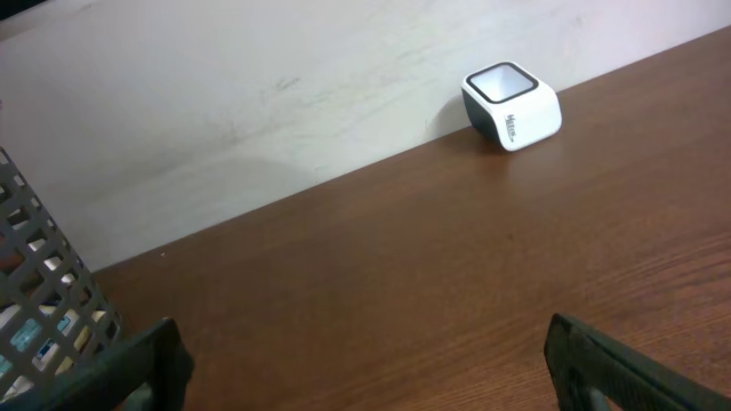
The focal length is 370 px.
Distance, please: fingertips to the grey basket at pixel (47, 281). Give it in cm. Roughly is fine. approximately 37 cm
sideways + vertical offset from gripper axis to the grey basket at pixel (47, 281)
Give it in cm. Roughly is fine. left 28 cm and down 13 cm
